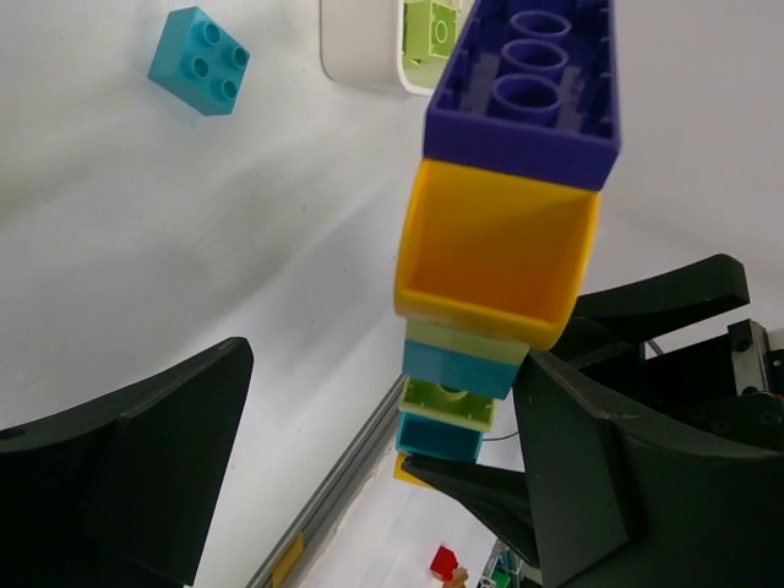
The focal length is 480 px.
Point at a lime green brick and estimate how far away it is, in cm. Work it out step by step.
Location: (431, 401)
Endpoints: (403, 394), (492, 416)
Apparent size = √((492 - 403)² + (416 - 394)²) = 92 px
Physical size ≈ 3.1 cm
Distance = focal length × physical size / apparent size = 480 × 3.1 / 92 = 16.2 cm
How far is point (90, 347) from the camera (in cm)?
20.2
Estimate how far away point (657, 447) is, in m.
0.067
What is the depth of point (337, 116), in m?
0.311
